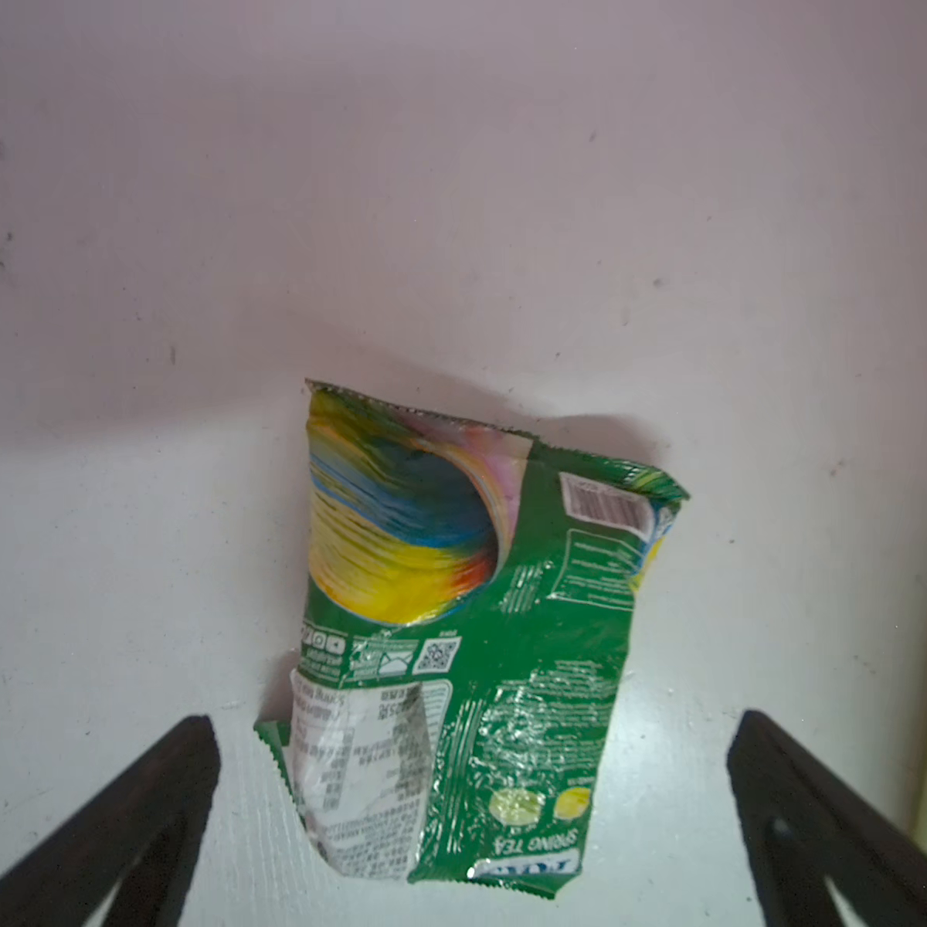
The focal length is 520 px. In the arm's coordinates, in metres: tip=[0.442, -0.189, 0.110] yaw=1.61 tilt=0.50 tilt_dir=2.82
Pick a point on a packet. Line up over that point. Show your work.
Packet: pixel (483, 538)
Where the gripper would land: (426, 653)
Gap right in the image ≈ 0.016 m
Gap up in the image ≈ 0.029 m
Image right, in the arm's axes = (cos(yaw), sin(yaw)) = (cos(1.61), sin(1.61)) = (-0.039, 0.999)
Image up, in the arm's axes = (-sin(yaw), cos(yaw)) = (-0.999, -0.039)
Move = gap right · image right + gap up · image up = 0.016 · (-0.039, 0.999) + 0.029 · (-0.999, -0.039) = (-0.030, 0.015) m
New position = tip + move = (0.442, -0.189) + (-0.030, 0.015) = (0.412, -0.174) m
Length of the move = √((-0.030)² + 0.015²) = 0.034 m
Already lined up (within 0.02 m)? 0.034 ≥ 0.02, so no
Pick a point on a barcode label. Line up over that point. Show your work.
Barcode label: pixel (595, 504)
Where the gripper would land: (426, 653)
Gap right in the image ≈ 0.055 m
Gap up in the image ≈ 0.037 m
Image right, in the arm's axes = (cos(yaw), sin(yaw)) = (cos(1.61), sin(1.61)) = (-0.039, 0.999)
Image up, in the arm's axes = (-sin(yaw), cos(yaw)) = (-0.999, -0.039)
Move = gap right · image right + gap up · image up = 0.055 · (-0.039, 0.999) + 0.037 · (-0.999, -0.039) = (-0.039, 0.054) m
New position = tip + move = (0.442, -0.189) + (-0.039, 0.054) = (0.403, -0.135) m
Length of the move = √((-0.039)² + 0.054²) = 0.067 m
Already lined up (within 0.02 m)? 0.067 ≥ 0.02, so no
